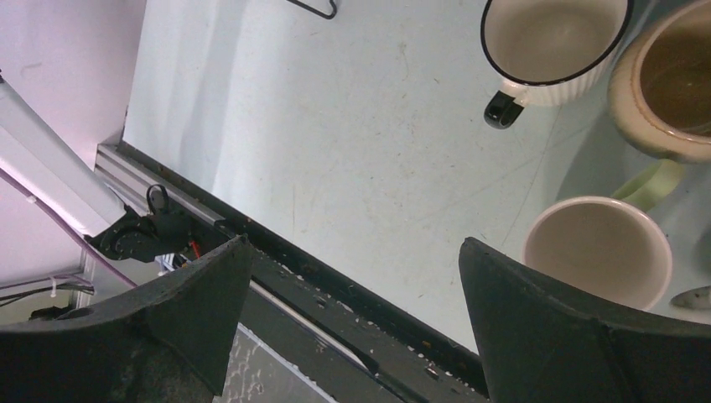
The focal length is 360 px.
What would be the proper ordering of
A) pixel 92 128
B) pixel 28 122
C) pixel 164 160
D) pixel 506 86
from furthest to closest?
pixel 92 128 > pixel 164 160 > pixel 28 122 > pixel 506 86

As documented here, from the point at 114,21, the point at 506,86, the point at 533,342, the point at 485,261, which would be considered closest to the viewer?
the point at 533,342

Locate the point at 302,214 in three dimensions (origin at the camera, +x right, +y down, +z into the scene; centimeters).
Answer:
(-7.3, 1.6, 46.7)

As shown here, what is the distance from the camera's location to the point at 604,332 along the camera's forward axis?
62 millimetres

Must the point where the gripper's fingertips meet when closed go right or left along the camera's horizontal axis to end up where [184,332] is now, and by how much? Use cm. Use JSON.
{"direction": "left", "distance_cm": 4.2}

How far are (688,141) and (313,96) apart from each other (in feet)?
1.177

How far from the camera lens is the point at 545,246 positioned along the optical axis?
26.9 centimetres

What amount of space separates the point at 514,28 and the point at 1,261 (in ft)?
2.938

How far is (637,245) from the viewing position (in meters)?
0.247

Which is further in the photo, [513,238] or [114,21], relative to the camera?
[114,21]

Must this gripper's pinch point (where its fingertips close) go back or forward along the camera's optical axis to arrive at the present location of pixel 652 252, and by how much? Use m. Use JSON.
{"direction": "forward", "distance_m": 0.073}

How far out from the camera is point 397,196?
0.400m

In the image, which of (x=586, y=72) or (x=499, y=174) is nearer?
(x=586, y=72)

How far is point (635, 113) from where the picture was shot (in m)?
0.227

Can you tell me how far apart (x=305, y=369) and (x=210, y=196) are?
292mm

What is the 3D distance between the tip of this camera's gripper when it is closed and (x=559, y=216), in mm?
180

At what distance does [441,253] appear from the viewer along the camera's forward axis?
0.378 meters

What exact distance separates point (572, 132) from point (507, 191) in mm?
74

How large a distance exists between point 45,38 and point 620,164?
81.7 cm

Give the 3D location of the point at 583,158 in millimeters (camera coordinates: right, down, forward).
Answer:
(195, -38, 311)

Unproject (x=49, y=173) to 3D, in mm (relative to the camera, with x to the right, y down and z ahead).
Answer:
(-319, -29, 369)

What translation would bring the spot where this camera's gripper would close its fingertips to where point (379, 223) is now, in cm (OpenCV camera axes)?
(2.5, 0.8, 26.3)

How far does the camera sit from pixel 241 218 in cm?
53.0

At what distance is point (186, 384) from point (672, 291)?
13.87 inches

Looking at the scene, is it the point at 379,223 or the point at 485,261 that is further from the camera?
the point at 379,223

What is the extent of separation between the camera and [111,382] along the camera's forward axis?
0.211ft

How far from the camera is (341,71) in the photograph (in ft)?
1.400
